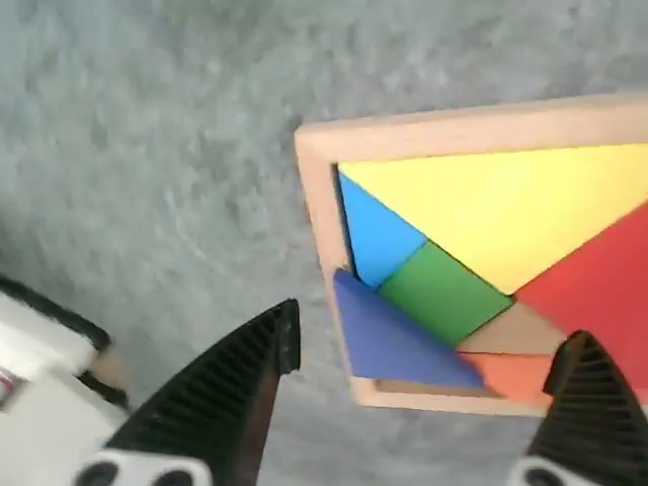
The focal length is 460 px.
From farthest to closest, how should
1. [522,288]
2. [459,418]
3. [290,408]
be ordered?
[290,408] → [459,418] → [522,288]

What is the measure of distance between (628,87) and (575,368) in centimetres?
7.2

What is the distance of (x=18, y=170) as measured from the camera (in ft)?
0.570

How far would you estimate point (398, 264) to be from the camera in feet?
0.496

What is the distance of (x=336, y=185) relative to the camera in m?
0.145

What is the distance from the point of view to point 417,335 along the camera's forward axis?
16.0cm

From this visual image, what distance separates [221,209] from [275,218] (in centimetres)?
2.1

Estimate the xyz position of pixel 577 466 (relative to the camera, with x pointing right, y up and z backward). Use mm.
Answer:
(40, -37, -75)

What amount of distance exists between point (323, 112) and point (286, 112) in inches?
0.48

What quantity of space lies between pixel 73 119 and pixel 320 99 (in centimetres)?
8.8

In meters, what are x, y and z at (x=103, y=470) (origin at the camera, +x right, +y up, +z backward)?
(-0.037, -0.036, -0.073)

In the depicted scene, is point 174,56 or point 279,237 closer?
point 174,56

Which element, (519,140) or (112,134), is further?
(112,134)

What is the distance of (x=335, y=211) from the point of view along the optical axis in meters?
0.148

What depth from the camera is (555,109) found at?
0.386ft

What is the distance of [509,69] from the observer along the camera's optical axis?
0.121 m

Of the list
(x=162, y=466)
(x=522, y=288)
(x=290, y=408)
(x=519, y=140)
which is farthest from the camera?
(x=290, y=408)

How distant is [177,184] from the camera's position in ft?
0.533

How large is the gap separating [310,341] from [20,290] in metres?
0.138

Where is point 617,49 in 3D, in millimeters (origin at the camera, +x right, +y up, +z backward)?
(70, 48, -113)

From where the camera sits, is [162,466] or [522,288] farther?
[522,288]

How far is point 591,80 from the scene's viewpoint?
0.117 m

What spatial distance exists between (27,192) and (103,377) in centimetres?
10.9
